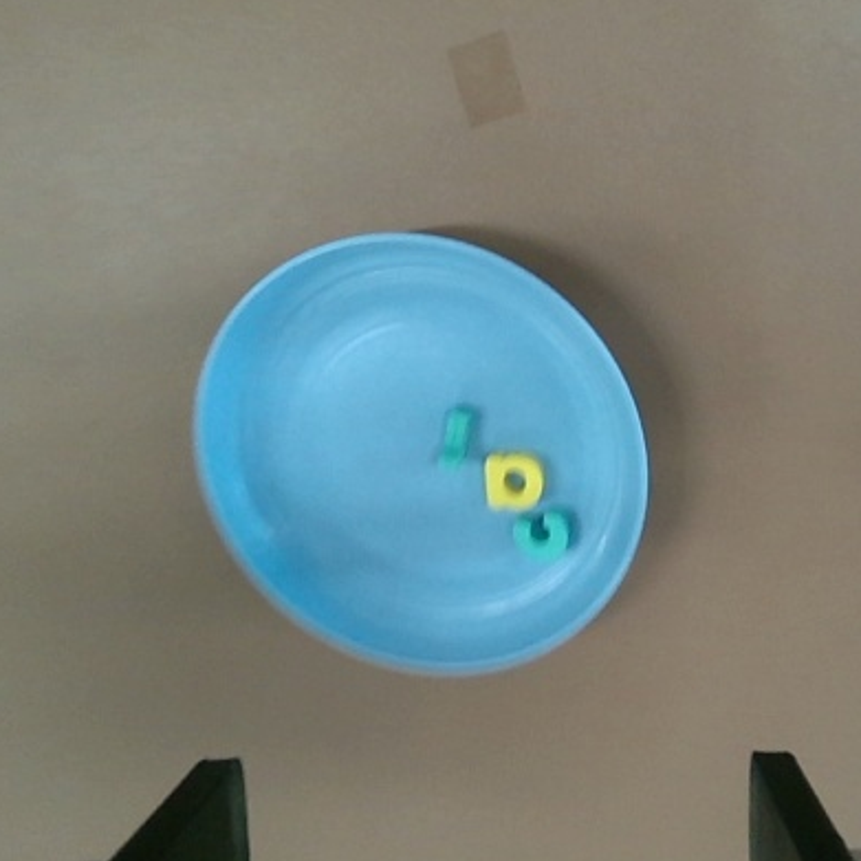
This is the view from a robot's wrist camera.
In the camera picture, the jaws need to travel toward the blue plate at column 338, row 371 by going up.
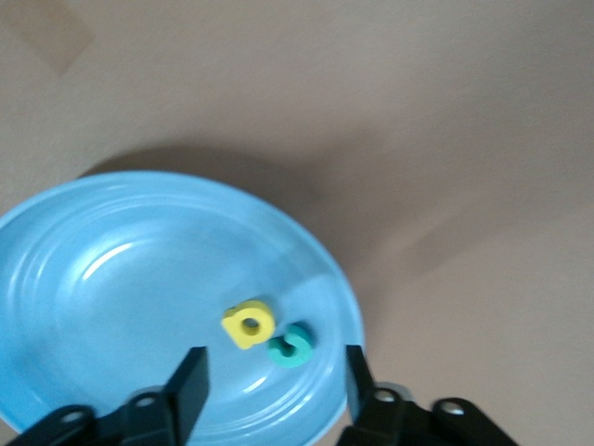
In the camera picture, the jaws need to travel toward the blue plate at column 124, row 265 by going up.
